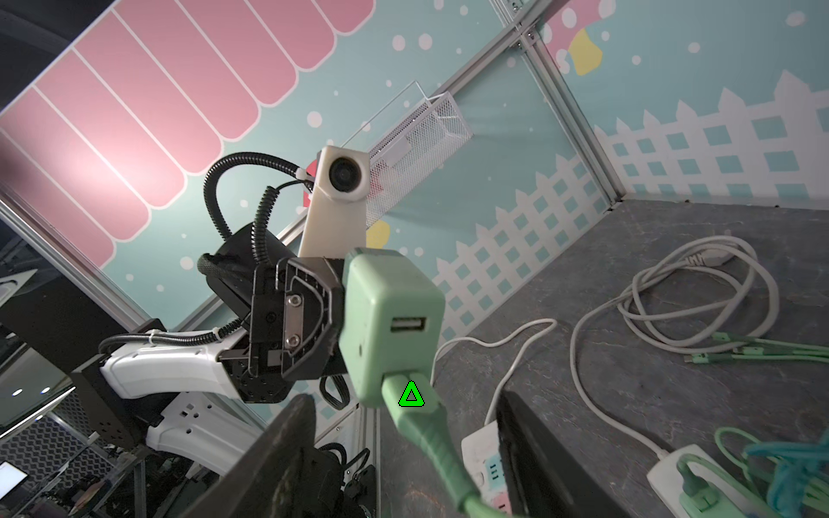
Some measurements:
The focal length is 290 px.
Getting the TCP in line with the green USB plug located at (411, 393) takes 0.1in right and 0.4in up.
